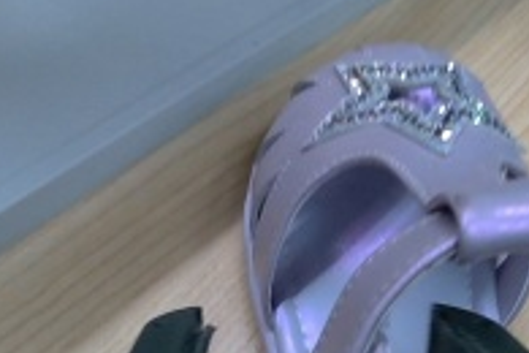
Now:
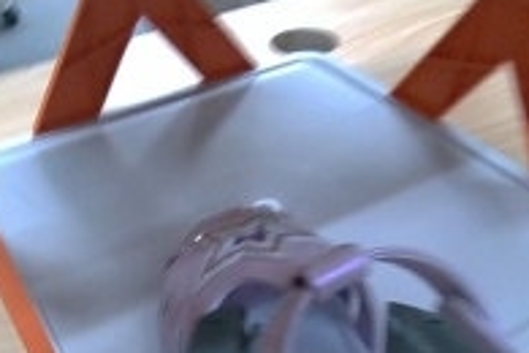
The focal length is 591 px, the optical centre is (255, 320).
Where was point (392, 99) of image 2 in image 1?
out of view
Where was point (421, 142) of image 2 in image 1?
out of view
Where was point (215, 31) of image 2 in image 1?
out of view
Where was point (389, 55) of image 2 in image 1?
out of view
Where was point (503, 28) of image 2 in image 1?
out of view
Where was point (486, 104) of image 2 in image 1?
out of view
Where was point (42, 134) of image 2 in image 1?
out of view
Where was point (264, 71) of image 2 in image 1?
out of view
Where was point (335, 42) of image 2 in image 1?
out of view
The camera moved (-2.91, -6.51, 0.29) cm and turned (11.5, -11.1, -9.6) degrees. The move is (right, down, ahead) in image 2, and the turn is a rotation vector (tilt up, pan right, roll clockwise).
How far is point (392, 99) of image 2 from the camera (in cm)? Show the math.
Same point in image 1: out of view, so can't triangulate
Depth ≈ 34.0 cm
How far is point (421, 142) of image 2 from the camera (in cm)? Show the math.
Same point in image 1: out of view, so can't triangulate
Depth ≈ 31.1 cm
